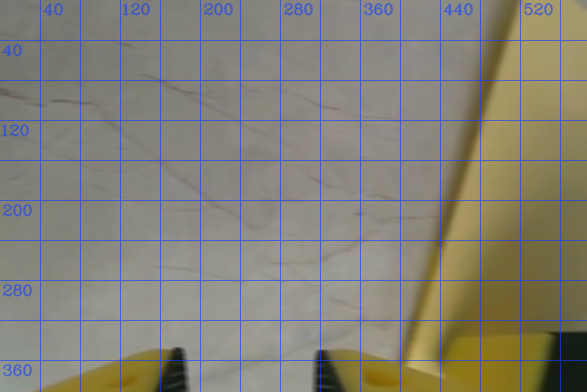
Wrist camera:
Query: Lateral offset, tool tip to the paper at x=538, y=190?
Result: right 116 millimeters
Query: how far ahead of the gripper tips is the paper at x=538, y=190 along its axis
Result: 129 millimeters
